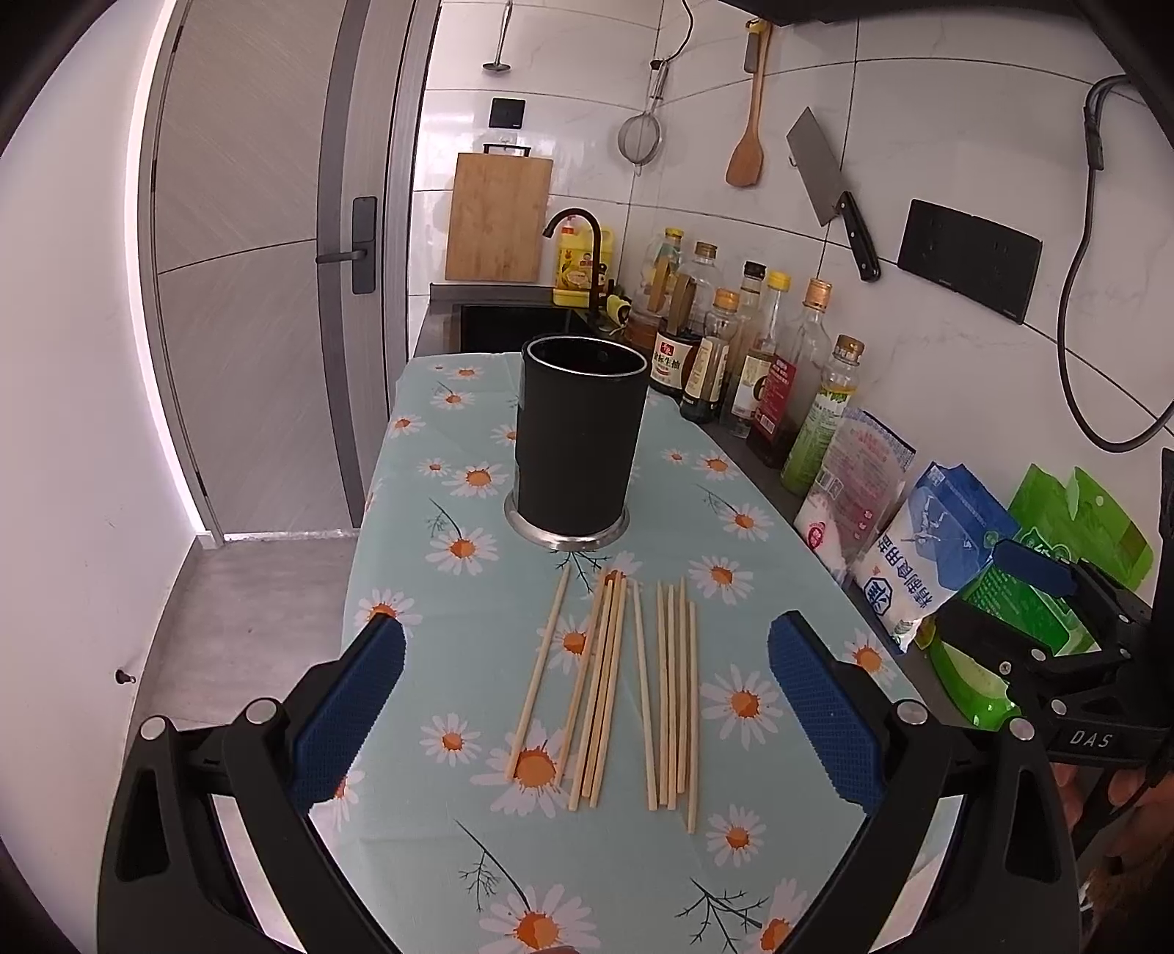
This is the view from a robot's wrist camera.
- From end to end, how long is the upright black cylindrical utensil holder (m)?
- Approx. 0.182 m
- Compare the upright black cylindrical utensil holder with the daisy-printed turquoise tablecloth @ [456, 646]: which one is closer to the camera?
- The daisy-printed turquoise tablecloth
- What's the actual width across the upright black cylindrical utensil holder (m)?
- Approx. 0.099 m
